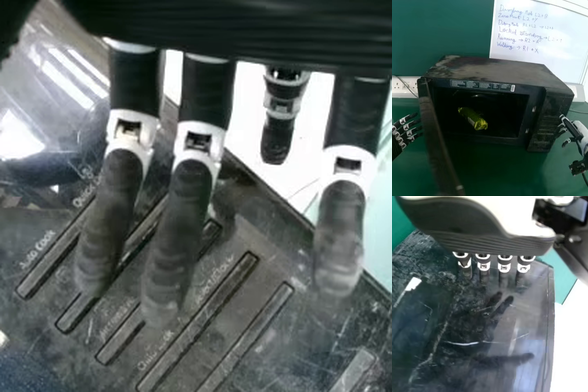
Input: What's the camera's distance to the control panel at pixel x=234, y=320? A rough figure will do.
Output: 17 cm.
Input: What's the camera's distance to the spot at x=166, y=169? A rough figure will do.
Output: 17 cm.
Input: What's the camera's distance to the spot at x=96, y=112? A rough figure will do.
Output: 17 cm.
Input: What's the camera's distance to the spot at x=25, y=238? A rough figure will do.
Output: 17 cm.
